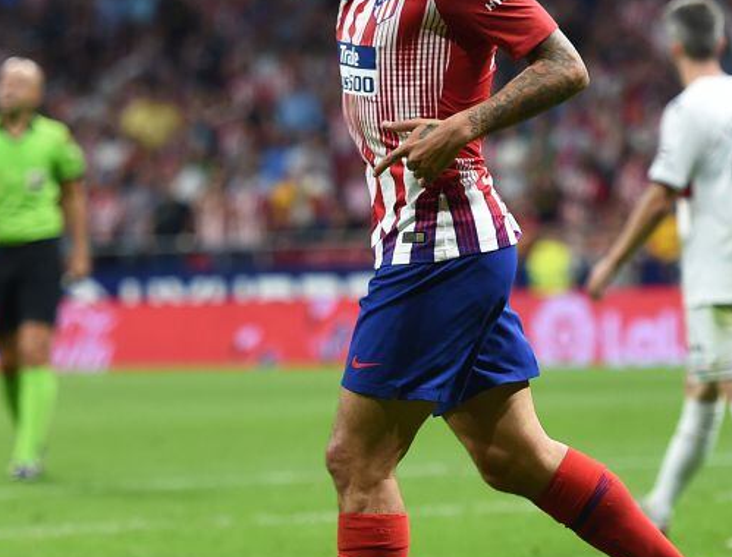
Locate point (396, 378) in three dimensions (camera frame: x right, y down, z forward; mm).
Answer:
(82, 266, 6155)

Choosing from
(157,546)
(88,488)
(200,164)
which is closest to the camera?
(157,546)

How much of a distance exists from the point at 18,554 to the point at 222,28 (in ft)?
77.8

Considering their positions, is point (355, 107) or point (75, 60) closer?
point (355, 107)

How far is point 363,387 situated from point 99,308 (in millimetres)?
22155

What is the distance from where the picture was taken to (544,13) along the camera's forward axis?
20.0 feet

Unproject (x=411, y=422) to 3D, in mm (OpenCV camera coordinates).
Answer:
(123, 389, 6270)

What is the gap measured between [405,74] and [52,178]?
8.99m

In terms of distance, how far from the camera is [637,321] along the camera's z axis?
82.7 ft

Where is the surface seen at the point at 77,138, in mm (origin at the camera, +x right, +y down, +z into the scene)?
(-4165, -2020, 33386)

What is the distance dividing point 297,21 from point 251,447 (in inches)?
691

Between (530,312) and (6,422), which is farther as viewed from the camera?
(530,312)

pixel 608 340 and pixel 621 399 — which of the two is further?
pixel 608 340

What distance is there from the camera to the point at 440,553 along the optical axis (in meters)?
10.6

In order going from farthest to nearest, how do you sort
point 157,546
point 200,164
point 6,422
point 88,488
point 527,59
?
1. point 200,164
2. point 6,422
3. point 88,488
4. point 157,546
5. point 527,59

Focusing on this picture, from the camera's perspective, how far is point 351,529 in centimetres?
625

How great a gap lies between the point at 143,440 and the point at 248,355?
9549mm

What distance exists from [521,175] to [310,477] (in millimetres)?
14783

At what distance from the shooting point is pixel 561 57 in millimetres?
6047

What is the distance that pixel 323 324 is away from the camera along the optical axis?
26595 mm

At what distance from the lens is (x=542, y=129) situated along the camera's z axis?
2937 centimetres

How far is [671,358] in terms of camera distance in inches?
984

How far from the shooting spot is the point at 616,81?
29758 mm
